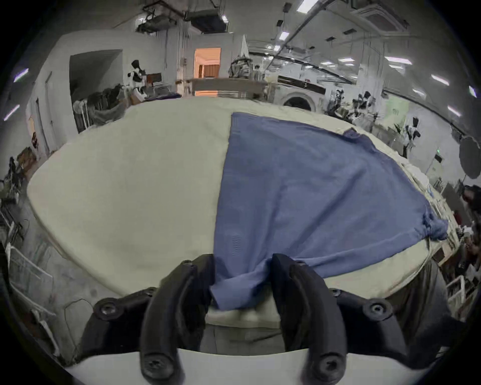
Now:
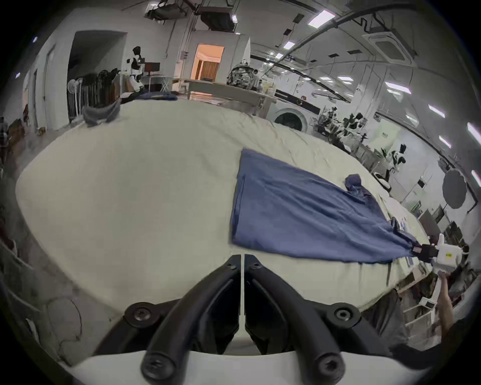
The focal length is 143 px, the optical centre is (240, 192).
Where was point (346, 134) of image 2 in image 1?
[357, 115]
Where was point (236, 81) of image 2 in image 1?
[237, 73]
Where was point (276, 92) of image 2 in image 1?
[279, 78]
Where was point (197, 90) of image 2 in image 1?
[200, 89]
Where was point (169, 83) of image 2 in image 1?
[174, 88]
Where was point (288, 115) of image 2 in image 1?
[295, 99]
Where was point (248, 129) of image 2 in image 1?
[253, 108]
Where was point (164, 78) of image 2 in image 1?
[168, 87]
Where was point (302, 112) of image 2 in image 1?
[308, 94]
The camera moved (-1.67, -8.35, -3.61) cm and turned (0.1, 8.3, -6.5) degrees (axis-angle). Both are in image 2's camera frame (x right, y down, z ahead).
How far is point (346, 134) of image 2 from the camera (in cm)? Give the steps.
In image 1: (357, 115)
Lens distortion: too large to triangulate
Estimated depth ≈ 346.5 cm
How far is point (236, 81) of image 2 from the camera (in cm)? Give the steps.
In image 1: (237, 73)
Lens distortion: too large to triangulate
Estimated depth ≈ 115.4 cm
